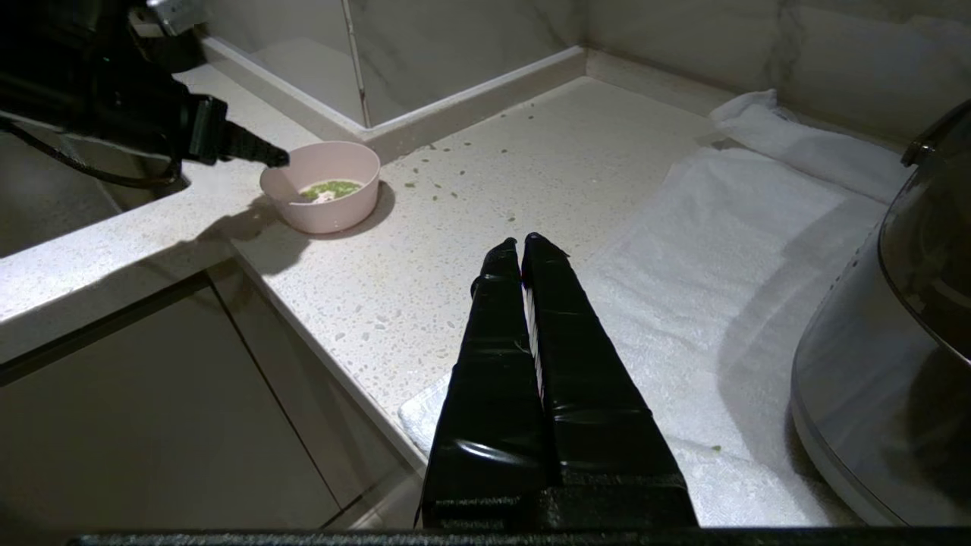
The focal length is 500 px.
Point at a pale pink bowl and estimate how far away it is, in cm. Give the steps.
Location: (328, 160)
Opposite edges: (261, 187), (378, 187)
Apparent size = 378 - 261 = 117 px
Physical size ≈ 11.8 cm
Depth = focal length * physical size / apparent size = 500 * 11.8 / 117 = 50.4 cm
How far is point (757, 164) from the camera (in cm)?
54.0
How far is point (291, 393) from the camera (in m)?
0.721
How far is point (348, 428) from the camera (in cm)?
84.3
